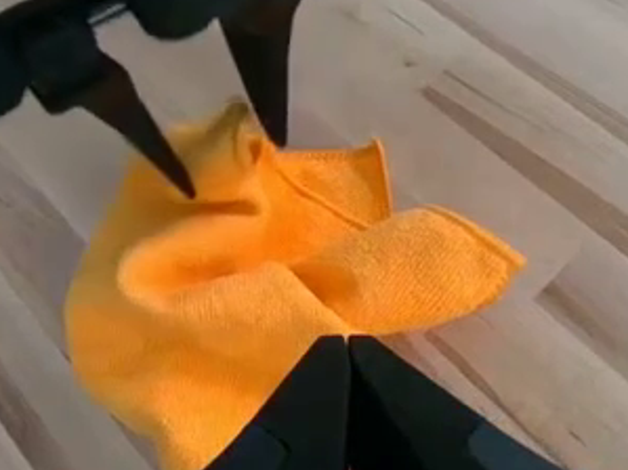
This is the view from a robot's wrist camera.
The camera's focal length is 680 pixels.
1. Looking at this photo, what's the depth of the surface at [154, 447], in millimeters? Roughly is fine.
Approx. 312 mm.
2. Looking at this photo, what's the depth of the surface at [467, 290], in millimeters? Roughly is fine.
Approx. 304 mm.
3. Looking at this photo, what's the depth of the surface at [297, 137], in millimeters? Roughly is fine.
Approx. 362 mm.
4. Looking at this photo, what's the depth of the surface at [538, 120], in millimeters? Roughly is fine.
Approx. 346 mm.
